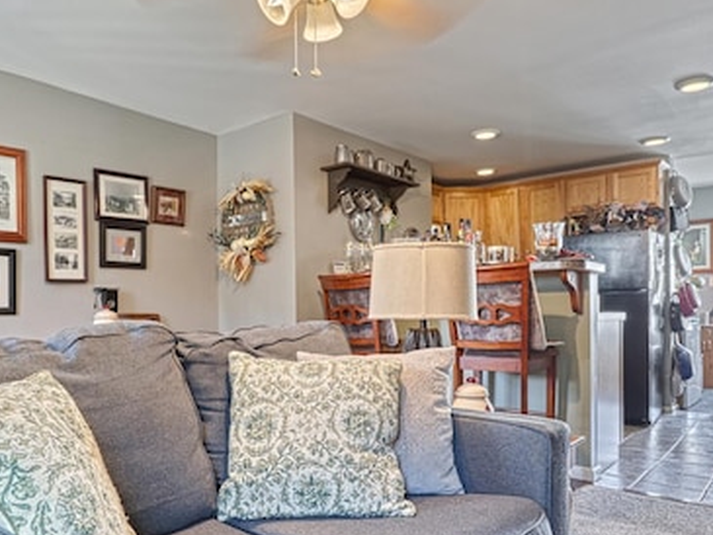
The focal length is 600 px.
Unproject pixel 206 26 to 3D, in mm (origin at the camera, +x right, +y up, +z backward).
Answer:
(-714, 1118, -2865)

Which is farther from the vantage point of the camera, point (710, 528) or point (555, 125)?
point (555, 125)

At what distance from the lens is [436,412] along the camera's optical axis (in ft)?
5.74

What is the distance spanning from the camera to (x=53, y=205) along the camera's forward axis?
3432 millimetres

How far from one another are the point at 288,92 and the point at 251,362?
8.23 ft

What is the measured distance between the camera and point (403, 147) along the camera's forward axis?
514 cm

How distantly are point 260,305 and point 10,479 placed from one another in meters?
3.38

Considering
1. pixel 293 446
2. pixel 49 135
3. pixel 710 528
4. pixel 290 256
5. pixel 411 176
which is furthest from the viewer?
pixel 411 176

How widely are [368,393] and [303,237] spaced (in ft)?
8.60

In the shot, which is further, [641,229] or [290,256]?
[641,229]

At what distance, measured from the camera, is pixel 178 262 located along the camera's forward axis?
13.7 ft

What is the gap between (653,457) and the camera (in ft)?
13.4

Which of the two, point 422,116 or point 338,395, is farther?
point 422,116

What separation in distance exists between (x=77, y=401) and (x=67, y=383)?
0.05 m

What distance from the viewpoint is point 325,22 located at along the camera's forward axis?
2508 millimetres

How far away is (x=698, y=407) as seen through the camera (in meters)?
6.11

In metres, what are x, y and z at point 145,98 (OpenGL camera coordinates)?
(-1.33, 1.05, -3.75)

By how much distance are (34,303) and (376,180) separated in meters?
2.66

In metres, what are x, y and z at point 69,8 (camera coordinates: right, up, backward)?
(-1.27, 1.13, -2.64)

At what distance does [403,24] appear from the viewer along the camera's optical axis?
2.96m

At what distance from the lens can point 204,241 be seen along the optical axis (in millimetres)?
4359

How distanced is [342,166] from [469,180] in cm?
242

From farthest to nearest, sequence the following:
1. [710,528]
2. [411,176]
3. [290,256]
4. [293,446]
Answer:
1. [411,176]
2. [290,256]
3. [710,528]
4. [293,446]
